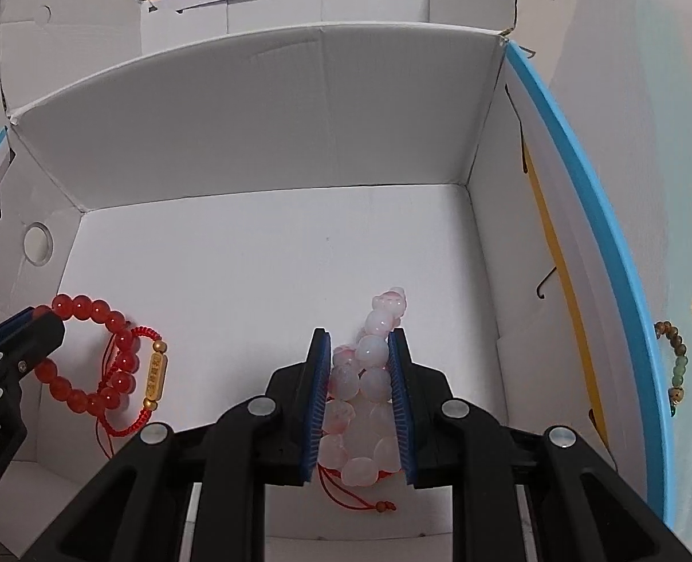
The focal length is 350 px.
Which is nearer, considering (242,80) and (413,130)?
(242,80)

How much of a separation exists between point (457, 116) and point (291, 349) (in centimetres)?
16.4

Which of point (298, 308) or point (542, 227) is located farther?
point (298, 308)

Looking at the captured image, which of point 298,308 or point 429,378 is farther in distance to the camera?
point 298,308

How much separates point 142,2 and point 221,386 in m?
0.44

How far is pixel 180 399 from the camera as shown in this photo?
185mm

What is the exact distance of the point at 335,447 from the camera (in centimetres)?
10.5

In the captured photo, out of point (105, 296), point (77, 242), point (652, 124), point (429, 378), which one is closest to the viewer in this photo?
point (429, 378)

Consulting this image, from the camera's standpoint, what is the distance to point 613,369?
0.08 m

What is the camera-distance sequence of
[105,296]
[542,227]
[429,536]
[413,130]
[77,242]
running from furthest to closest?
[77,242] > [105,296] > [413,130] > [429,536] > [542,227]

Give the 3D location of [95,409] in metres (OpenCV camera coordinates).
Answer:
(-0.149, 0.079, 0.161)

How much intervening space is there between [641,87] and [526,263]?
446 mm

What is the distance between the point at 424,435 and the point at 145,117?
0.716 feet

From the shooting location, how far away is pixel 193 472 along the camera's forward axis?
0.07m

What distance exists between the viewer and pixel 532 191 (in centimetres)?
13.3

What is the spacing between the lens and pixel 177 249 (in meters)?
0.23

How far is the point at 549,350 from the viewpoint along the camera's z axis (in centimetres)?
12.5

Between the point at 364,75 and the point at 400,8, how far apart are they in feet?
0.77

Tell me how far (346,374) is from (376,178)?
156 millimetres

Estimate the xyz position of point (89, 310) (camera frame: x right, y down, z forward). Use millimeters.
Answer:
(-140, 19, 154)

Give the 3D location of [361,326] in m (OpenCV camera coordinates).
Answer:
(0.008, 0.026, 0.198)

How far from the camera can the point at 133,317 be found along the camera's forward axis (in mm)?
209

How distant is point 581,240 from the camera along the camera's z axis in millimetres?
98
